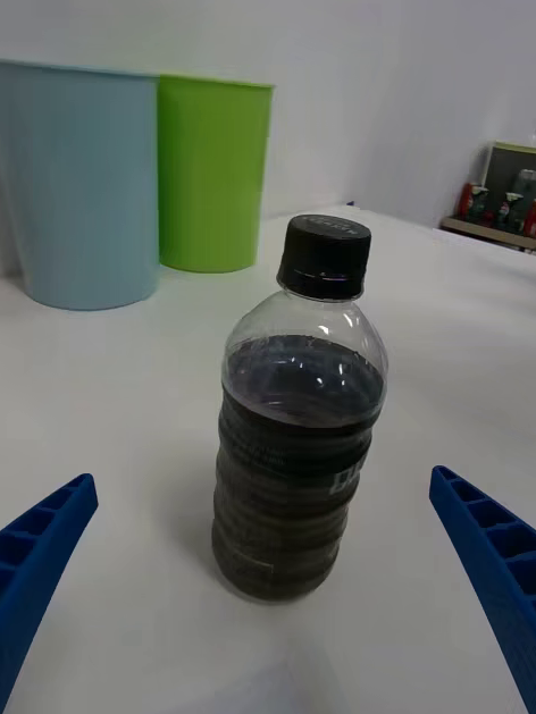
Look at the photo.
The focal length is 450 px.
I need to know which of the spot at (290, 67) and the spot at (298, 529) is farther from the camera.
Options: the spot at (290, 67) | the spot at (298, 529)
the spot at (290, 67)

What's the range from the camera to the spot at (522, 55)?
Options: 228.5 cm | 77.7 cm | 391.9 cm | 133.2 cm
133.2 cm

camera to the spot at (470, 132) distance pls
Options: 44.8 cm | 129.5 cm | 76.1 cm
129.5 cm

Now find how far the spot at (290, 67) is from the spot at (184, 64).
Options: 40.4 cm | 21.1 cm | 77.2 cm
21.1 cm

